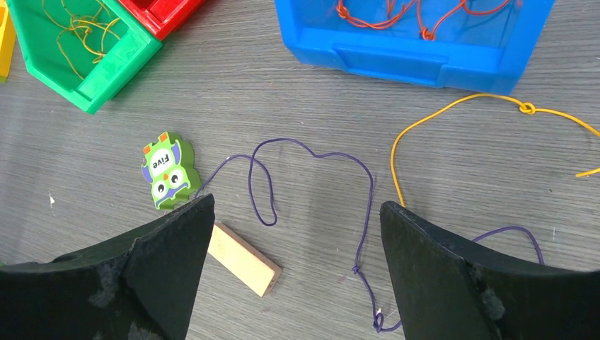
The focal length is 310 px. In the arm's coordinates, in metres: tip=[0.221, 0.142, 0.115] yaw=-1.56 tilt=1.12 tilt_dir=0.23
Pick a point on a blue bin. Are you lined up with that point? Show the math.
Blue bin: pixel (473, 59)
Where the gripper would land, going straight down: (351, 215)
Offset right in the image ≈ 0.088 m
Offset up in the image ≈ 0.084 m
Image right, in the arm's axes = (cos(yaw), sin(yaw)) = (cos(-1.56), sin(-1.56)) = (0.011, -1.000)
Image up, in the arm's axes = (-sin(yaw), cos(yaw)) = (1.000, 0.011)
Move = offset right * image right + offset up * image up = 0.088 * (0.011, -1.000) + 0.084 * (1.000, 0.011) = (0.085, -0.087) m
Goal = tip + move = (0.221, 0.142) + (0.085, -0.087) = (0.306, 0.055) m
Length of the move = sqrt(0.085^2 + (-0.087)^2) = 0.122 m
Lined up (within 0.02 m)? 0.122 >= 0.02, so no
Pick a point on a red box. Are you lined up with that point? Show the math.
Red box: pixel (151, 15)
Where the gripper would land, going straight down: (351, 215)
Offset right in the image ≈ -0.185 m
Offset up in the image ≈ 0.198 m
Image right, in the arm's axes = (cos(yaw), sin(yaw)) = (cos(-1.56), sin(-1.56)) = (0.011, -1.000)
Image up, in the arm's axes = (-sin(yaw), cos(yaw)) = (1.000, 0.011)
Move = offset right * image right + offset up * image up = -0.185 * (0.011, -1.000) + 0.198 * (1.000, 0.011) = (0.196, 0.187) m
Goal = tip + move = (0.221, 0.142) + (0.196, 0.187) = (0.417, 0.329) m
Length of the move = sqrt(0.196^2 + 0.187^2) = 0.271 m
Lined up (within 0.02 m)? 0.271 >= 0.02, so no
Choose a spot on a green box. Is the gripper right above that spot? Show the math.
Green box: pixel (88, 92)
Where the gripper would land, going straight down: (351, 215)
Offset right in the image ≈ -0.278 m
Offset up in the image ≈ 0.135 m
Image right, in the arm's axes = (cos(yaw), sin(yaw)) = (cos(-1.56), sin(-1.56)) = (0.011, -1.000)
Image up, in the arm's axes = (-sin(yaw), cos(yaw)) = (1.000, 0.011)
Move = offset right * image right + offset up * image up = -0.278 * (0.011, -1.000) + 0.135 * (1.000, 0.011) = (0.132, 0.279) m
Goal = tip + move = (0.221, 0.142) + (0.132, 0.279) = (0.353, 0.421) m
Length of the move = sqrt(0.132^2 + 0.279^2) = 0.309 m
Lined up (within 0.02 m)? 0.309 >= 0.02, so no
